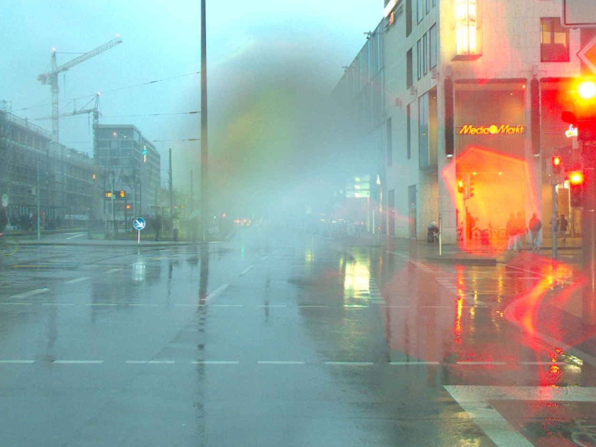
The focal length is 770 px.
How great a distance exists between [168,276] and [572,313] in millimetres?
29951

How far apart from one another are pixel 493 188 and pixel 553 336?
42.6 m

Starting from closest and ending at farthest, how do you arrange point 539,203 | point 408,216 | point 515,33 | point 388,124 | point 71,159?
point 515,33 → point 71,159 → point 539,203 → point 408,216 → point 388,124

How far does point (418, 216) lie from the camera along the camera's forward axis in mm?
51630

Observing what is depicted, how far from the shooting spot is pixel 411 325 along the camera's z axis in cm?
5253

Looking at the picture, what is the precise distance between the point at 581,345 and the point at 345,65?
4840 cm

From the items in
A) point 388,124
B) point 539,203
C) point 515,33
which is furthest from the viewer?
point 388,124

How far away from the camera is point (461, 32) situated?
1096cm

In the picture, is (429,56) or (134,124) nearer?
(134,124)

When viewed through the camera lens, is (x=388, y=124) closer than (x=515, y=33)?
No

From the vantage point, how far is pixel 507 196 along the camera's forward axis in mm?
51438

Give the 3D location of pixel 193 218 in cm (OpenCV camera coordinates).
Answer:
(-602, -28, 4431)

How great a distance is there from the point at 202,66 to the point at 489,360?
130 feet

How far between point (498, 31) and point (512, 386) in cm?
578

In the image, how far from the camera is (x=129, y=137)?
38826mm

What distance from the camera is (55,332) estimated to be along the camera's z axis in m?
9.69

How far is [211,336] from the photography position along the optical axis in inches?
385

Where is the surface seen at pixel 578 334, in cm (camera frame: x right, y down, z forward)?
(380, 144, 1038)

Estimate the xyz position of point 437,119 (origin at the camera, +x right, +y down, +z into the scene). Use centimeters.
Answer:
(833, -593, 4582)

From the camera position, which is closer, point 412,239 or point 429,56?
point 429,56

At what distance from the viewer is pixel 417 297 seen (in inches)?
2030

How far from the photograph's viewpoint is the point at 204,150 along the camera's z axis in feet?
149

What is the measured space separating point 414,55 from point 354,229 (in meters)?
12.8
